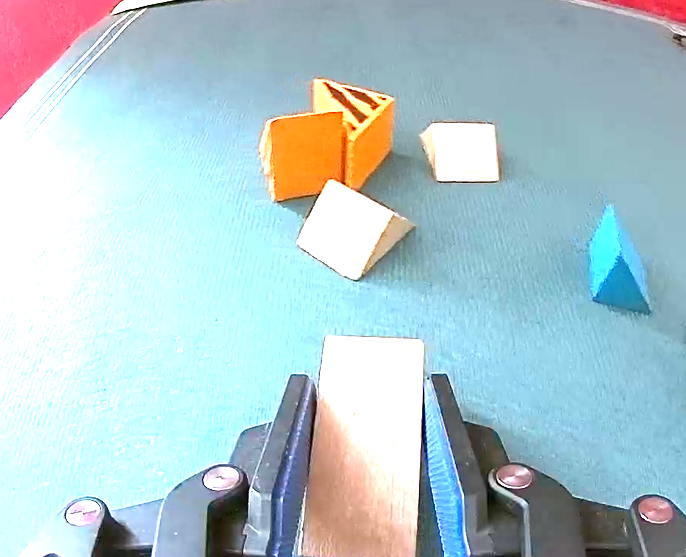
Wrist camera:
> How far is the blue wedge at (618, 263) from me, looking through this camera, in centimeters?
Approximately 14.6 cm
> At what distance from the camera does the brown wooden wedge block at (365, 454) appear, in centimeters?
Approximately 10.8 cm
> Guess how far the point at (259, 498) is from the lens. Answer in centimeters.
Approximately 7.6 cm
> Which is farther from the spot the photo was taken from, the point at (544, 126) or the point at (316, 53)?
The point at (316, 53)
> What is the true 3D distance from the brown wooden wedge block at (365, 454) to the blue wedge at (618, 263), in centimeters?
Approximately 10.9 cm
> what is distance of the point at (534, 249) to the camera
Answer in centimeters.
Approximately 18.0 cm
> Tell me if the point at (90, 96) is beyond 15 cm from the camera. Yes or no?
Yes
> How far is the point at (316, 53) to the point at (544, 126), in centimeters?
Approximately 15.9 cm
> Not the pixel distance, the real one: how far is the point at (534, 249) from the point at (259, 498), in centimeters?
Approximately 14.8 cm
